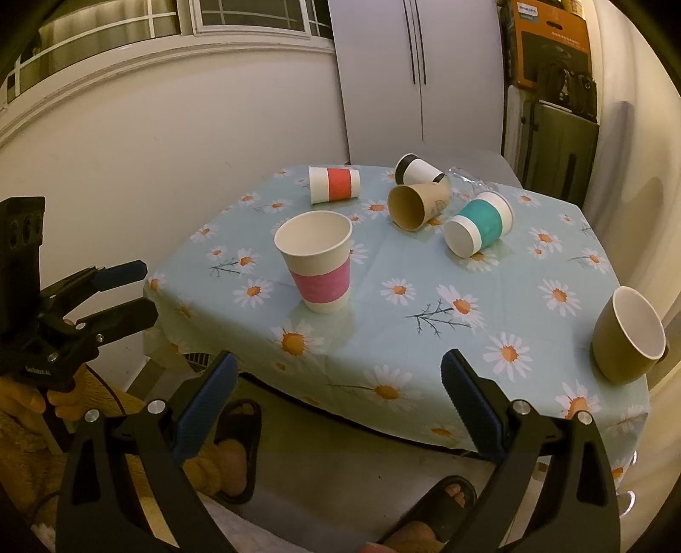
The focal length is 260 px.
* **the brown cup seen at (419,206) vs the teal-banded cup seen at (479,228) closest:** teal-banded cup
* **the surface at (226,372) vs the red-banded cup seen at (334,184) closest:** surface at (226,372)
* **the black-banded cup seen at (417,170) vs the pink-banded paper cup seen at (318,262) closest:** pink-banded paper cup
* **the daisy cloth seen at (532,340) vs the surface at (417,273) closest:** daisy cloth seen at (532,340)
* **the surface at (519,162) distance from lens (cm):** 96.3
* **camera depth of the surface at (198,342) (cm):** 38.4
